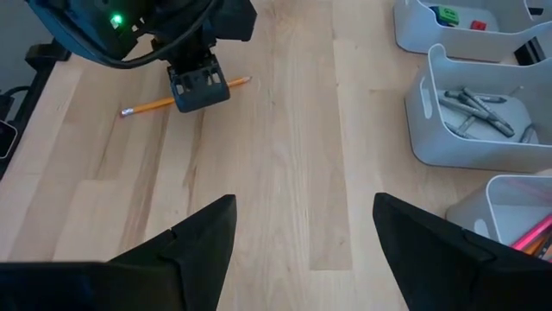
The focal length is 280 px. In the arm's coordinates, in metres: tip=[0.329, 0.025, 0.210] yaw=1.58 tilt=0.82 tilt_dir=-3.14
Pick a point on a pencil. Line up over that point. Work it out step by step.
Pencil: at (161, 103)
Spot straight below the gripper: (285, 263)
Offset right in the picture ≈ -0.170 m
Offset up in the picture ≈ 0.205 m
Picture right, in the arm's axes = (cos(yaw), sin(yaw)) = (cos(1.58), sin(1.58)) = (-0.009, 1.000)
Picture up, in the arm's axes = (-sin(yaw), cos(yaw)) = (-1.000, -0.009)
Move = offset right × picture right + offset up × picture up = -0.170 × (-0.009, 1.000) + 0.205 × (-1.000, -0.009) = (-0.203, -0.172) m
Target = tip + move = (0.329, 0.025) + (-0.203, -0.172) = (0.126, -0.147) m
Length of the move = √((-0.203)² + (-0.172)²) = 0.266 m
Already lined up (within 0.02 m)? 0.266 ≥ 0.02, so no
